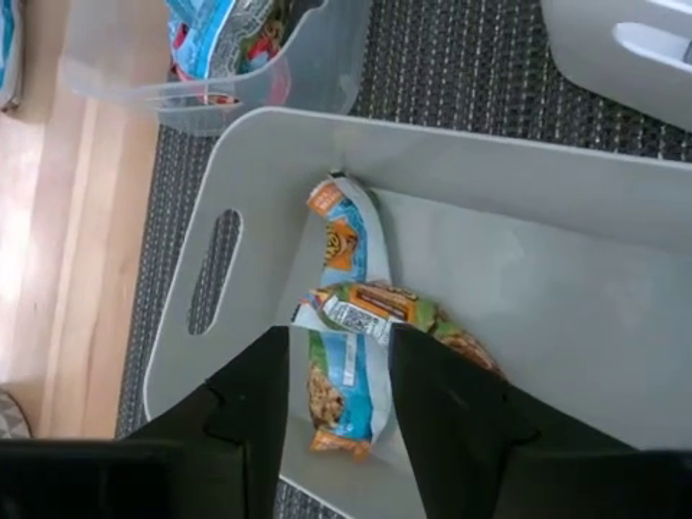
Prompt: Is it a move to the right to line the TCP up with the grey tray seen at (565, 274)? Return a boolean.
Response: True

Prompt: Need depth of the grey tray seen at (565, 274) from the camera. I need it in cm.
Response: 19.6

